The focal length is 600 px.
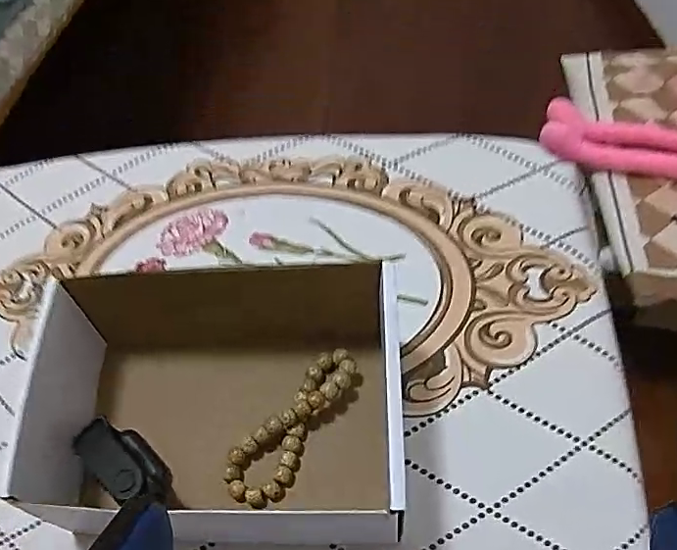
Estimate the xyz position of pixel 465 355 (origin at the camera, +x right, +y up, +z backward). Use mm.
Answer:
(70, -44, -329)

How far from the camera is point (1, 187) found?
17.76 inches

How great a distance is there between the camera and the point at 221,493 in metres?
0.291

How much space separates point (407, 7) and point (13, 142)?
97.3 cm

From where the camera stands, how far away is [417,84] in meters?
1.187

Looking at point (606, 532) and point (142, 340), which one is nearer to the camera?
point (606, 532)

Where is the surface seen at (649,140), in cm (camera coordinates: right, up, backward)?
(40.8, 18.9, -71.9)

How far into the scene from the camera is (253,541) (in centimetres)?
26.8

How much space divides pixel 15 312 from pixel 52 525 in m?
0.154

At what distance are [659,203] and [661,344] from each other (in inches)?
9.33

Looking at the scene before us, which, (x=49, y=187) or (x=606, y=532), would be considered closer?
(x=606, y=532)

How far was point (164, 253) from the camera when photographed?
39.0 centimetres

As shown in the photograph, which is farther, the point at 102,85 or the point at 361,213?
the point at 102,85

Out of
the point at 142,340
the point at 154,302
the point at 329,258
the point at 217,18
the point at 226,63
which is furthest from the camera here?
the point at 217,18

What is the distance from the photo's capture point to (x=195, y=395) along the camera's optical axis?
0.326 m

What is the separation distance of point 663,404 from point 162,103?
43.25 inches

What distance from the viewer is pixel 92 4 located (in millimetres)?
1558

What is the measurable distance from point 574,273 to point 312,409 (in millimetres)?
181

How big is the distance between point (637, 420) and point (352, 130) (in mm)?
712

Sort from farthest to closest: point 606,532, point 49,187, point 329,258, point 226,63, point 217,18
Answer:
point 217,18 → point 226,63 → point 49,187 → point 329,258 → point 606,532

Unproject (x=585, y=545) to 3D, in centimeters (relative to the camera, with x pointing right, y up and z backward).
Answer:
(12.0, -13.3, -25.9)

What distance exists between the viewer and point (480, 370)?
1.060 ft

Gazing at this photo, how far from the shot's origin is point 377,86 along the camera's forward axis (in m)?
1.192
